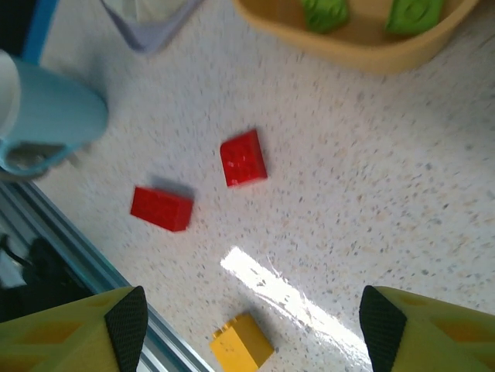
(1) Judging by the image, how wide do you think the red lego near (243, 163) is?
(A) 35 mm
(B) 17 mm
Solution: A
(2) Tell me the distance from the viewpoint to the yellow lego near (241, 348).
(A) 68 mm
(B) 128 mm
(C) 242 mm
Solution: C
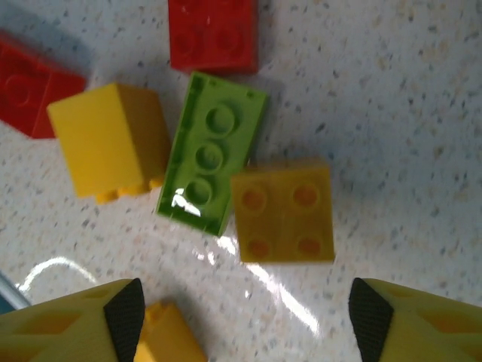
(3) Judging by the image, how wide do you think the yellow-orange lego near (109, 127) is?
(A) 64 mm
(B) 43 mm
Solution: B
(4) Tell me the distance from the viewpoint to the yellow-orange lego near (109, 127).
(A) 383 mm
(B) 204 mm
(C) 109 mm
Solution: C
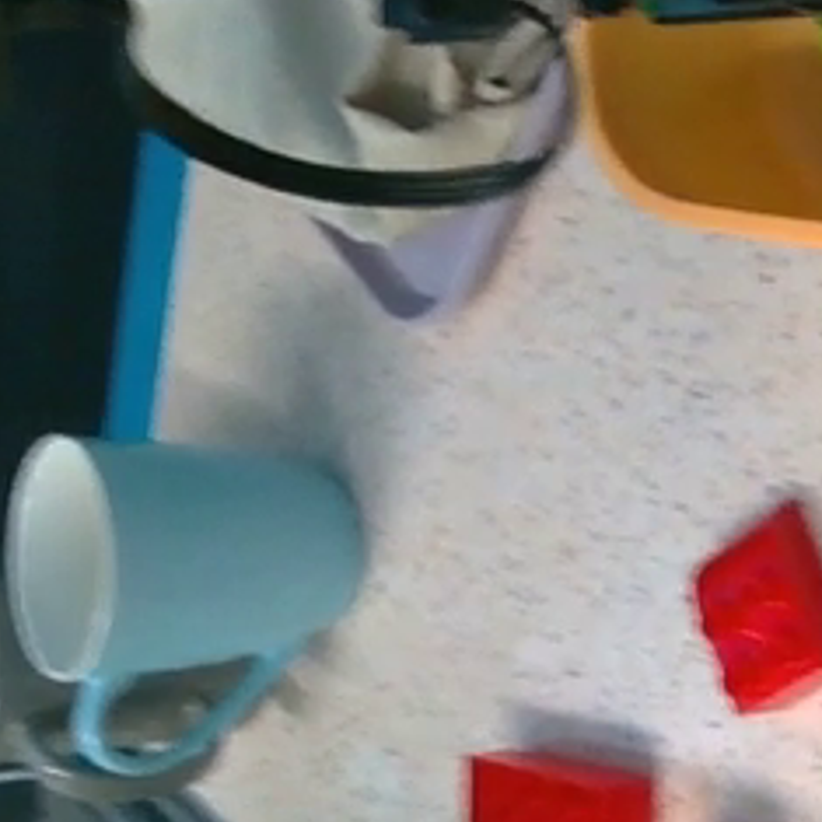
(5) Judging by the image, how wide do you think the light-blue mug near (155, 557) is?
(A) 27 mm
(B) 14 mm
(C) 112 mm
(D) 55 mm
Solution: C
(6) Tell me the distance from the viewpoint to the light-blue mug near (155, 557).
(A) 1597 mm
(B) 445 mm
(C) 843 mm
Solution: B
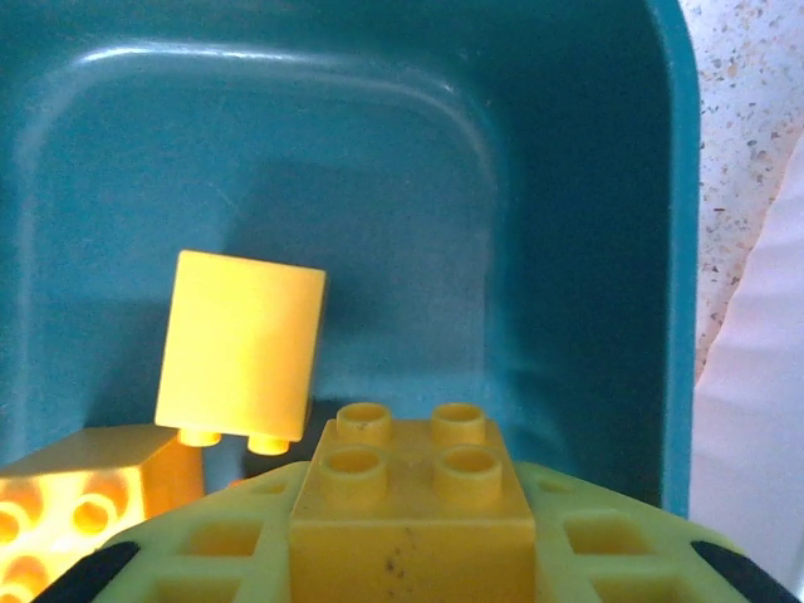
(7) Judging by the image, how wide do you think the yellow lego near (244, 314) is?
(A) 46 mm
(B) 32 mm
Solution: B
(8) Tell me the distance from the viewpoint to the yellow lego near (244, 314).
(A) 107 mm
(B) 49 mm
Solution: A
